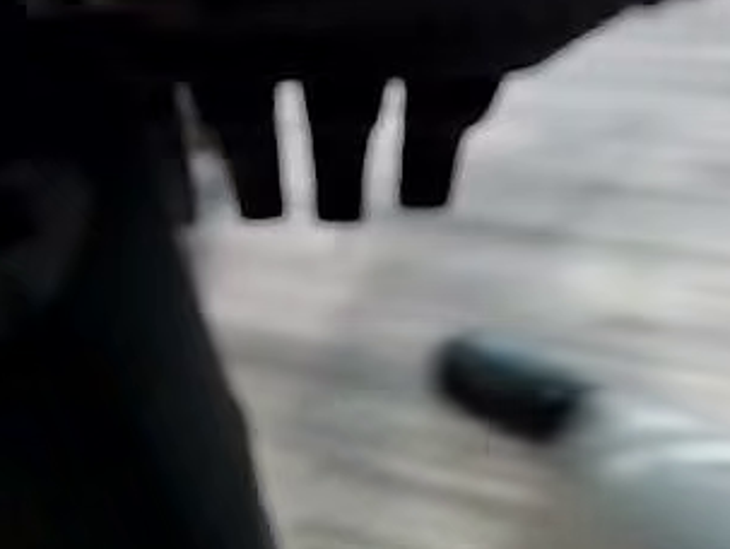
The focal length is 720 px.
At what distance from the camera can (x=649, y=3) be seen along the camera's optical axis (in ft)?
0.208

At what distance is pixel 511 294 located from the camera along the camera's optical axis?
1.965ft

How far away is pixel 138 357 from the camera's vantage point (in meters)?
0.066

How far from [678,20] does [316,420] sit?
1.478 ft

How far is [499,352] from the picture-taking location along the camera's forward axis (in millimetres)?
596

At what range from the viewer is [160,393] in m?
0.070

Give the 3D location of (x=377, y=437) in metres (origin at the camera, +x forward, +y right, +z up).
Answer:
(0.611, 0.009, -0.133)

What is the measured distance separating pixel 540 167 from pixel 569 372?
0.551 feet

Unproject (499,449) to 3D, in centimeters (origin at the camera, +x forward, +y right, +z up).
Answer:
(58.7, 10.5, -13.6)

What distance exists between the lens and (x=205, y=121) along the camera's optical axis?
4.34 inches

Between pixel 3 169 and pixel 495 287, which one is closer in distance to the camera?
pixel 3 169

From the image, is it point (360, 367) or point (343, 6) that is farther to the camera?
point (360, 367)

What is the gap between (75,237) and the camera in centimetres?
5.9

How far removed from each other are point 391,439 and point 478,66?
22.00 inches

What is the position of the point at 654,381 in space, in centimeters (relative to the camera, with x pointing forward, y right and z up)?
(56.7, 21.8, -8.0)

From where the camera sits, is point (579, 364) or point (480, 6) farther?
point (579, 364)

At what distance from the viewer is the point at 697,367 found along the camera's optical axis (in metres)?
0.562

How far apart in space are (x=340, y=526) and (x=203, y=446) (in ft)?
1.849

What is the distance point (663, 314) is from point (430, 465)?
21.7 centimetres

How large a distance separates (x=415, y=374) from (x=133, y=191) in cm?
55.6

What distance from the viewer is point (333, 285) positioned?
0.636 m
